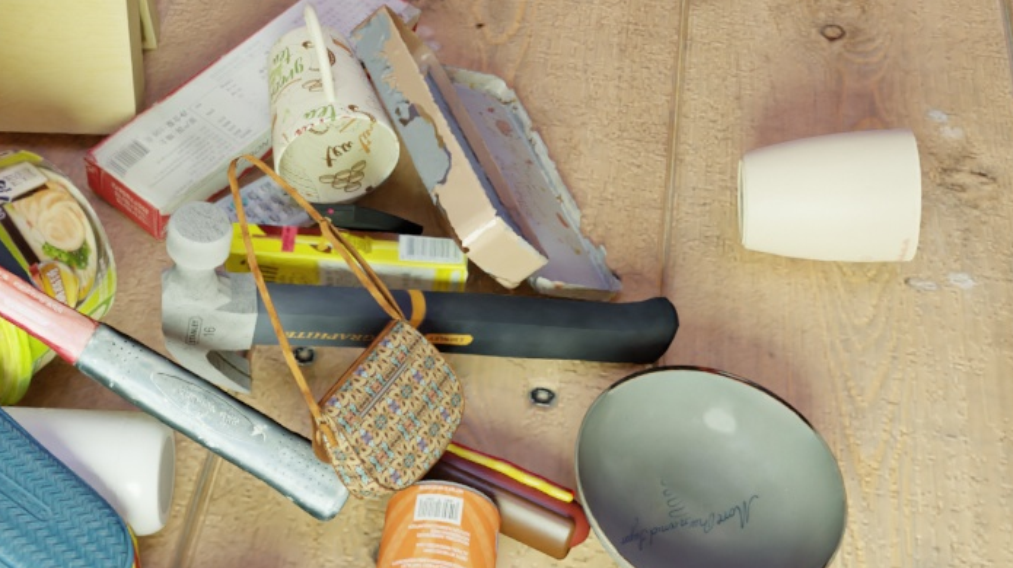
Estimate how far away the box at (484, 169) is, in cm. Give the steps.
Opposite edges: (387, 8), (552, 295)
Physical span ~ 21.7 cm
Apparent span = sqrt((552 - 387)**2 + (295 - 8)**2) = 331 px
Focal length ~ 1340 px
Distance from the camera = focal length * physical span / apparent span = 1340 * 21.7 / 331 = 87.8 cm
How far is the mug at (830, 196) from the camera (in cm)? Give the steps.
Opposite edges: (739, 196), (921, 196)
Physical span ~ 12.0 cm
Apparent span = 921 - 739 = 182 px
Distance from the camera = focal length * physical span / apparent span = 1340 * 12.0 / 182 = 88.4 cm
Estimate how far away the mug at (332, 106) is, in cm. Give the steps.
Opposite edges: (279, 37), (362, 197)
Physical span ~ 11.6 cm
Apparent span = sqrt((362 - 279)**2 + (197 - 37)**2) = 180 px
Distance from the camera = focal length * physical span / apparent span = 1340 * 11.6 / 180 = 86.4 cm
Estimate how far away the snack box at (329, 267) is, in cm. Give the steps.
Opposite edges: (228, 251), (467, 265)
Physical span ~ 15.0 cm
Apparent span = sqrt((467 - 228)**2 + (265 - 251)**2) = 239 px
Distance from the camera = focal length * physical span / apparent span = 1340 * 15.0 / 239 = 84.1 cm
